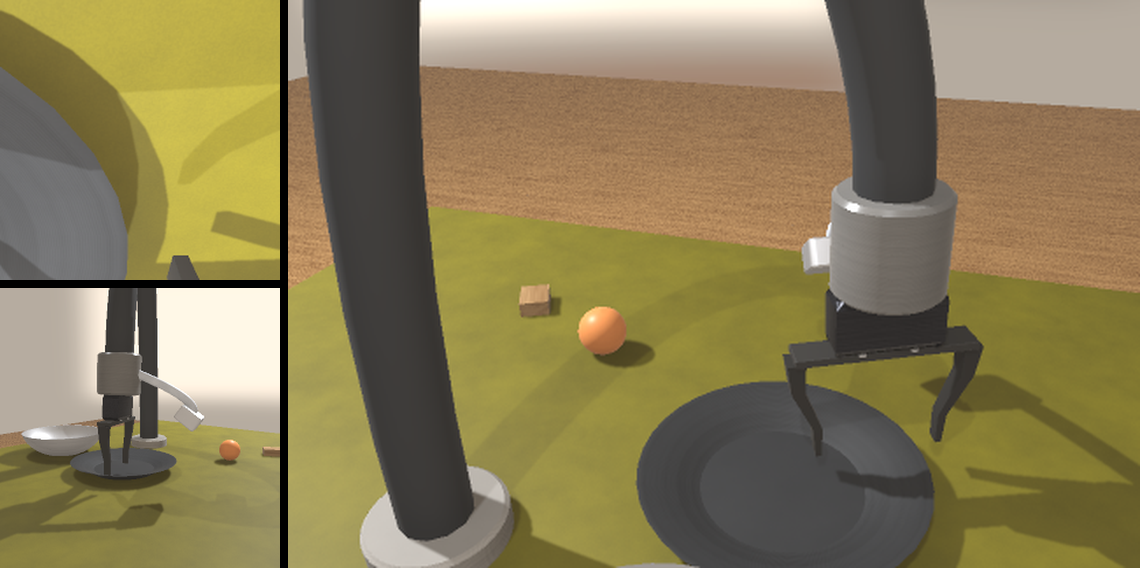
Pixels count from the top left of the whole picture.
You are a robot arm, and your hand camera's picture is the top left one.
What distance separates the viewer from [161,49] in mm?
120

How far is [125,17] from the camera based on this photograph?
0.11 meters

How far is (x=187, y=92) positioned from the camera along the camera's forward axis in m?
0.13

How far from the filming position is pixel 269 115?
0.14 meters

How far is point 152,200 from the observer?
0.510 ft

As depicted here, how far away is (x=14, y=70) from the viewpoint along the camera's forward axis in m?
0.11
